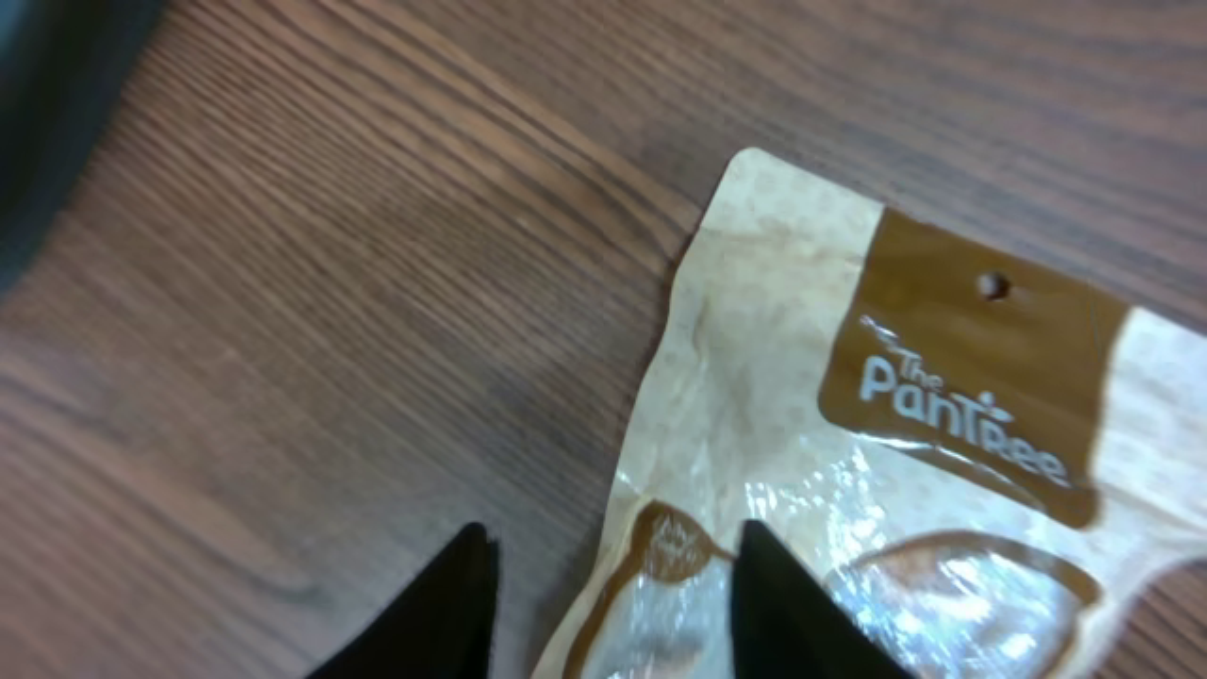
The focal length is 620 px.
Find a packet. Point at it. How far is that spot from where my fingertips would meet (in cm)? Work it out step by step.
Where the fingertips would meet: pixel (598, 558), depth ≈ 9.5 cm
Packet: pixel (915, 402), depth ≈ 14.6 cm
Ahead = object depth − fingertip depth = 14.6 − 9.5 = 5.1 cm
Right of the fingertips ≈ 7.5 cm
Down from the fingertips ≈ -1.9 cm
Total distance = √(ahead² + right² + down²) = √(5.1² + 7.5² + (-1.9)²) = 9.3 cm
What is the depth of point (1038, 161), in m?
0.164
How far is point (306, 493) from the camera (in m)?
0.190
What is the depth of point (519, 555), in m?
0.183
